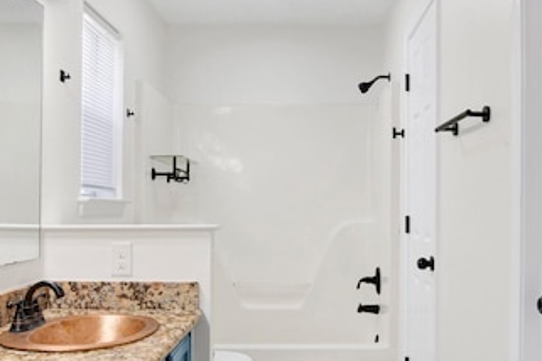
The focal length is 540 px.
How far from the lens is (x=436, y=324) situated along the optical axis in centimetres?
225

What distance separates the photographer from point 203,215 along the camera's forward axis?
3.90 m

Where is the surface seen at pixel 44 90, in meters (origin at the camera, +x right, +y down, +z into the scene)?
(-0.84, -0.33, 2.05)

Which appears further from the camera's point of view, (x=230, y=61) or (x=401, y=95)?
(x=230, y=61)

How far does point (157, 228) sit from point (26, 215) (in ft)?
1.46

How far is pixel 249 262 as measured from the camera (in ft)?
12.7

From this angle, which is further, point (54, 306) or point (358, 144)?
point (358, 144)

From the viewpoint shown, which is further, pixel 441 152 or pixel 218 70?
pixel 218 70

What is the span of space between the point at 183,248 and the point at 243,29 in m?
2.36

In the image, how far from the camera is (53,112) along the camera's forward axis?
2119 millimetres

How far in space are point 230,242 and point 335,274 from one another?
2.57ft

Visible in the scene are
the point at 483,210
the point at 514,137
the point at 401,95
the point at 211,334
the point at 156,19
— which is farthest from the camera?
the point at 156,19

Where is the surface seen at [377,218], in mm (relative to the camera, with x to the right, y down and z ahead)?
(740, 267, 3715)

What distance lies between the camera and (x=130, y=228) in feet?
6.49

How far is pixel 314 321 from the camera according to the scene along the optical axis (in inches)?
148

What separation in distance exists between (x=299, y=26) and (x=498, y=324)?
2.85m

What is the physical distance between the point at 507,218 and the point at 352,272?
239 cm

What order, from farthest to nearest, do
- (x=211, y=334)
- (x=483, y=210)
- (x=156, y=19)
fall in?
(x=156, y=19), (x=211, y=334), (x=483, y=210)

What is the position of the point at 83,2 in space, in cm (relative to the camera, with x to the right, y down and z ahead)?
(-82, -78, 243)

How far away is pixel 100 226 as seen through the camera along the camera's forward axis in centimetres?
199

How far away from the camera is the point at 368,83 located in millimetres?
3535

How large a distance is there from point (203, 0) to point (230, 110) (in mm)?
794

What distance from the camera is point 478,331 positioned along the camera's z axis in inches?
67.2
